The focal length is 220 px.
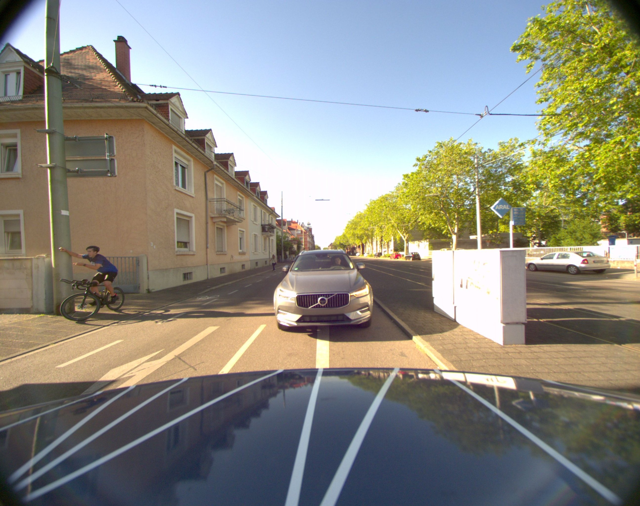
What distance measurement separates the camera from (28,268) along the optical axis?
575 centimetres

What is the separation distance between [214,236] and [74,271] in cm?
948

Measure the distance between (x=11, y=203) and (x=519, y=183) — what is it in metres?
37.6

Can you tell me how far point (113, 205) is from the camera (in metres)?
9.19

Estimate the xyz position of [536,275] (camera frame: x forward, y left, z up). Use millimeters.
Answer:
(13720, -13148, -1244)

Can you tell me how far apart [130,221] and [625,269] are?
2794 cm

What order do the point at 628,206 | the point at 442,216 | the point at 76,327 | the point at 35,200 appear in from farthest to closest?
the point at 628,206 > the point at 442,216 > the point at 35,200 > the point at 76,327

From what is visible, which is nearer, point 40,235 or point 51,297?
point 51,297

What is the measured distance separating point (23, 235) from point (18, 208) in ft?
3.65

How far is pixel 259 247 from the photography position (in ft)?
83.2

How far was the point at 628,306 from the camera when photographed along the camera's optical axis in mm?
5735

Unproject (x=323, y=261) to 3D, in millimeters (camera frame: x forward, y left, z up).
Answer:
(5803, -49, -160)

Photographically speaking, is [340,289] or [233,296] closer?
[340,289]

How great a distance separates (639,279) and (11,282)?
80.8ft

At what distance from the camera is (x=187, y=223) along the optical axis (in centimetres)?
1235

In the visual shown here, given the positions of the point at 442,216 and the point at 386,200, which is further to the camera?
the point at 386,200

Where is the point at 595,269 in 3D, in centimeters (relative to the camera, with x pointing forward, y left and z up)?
(1312, -1603, -83)

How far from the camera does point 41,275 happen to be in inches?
228

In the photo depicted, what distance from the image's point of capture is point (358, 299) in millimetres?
4054

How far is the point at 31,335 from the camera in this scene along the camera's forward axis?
4.93 m

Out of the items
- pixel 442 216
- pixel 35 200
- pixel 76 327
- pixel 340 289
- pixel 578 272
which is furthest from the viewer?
pixel 442 216

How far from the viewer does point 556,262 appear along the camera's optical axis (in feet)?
48.4

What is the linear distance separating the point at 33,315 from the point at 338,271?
26.0ft
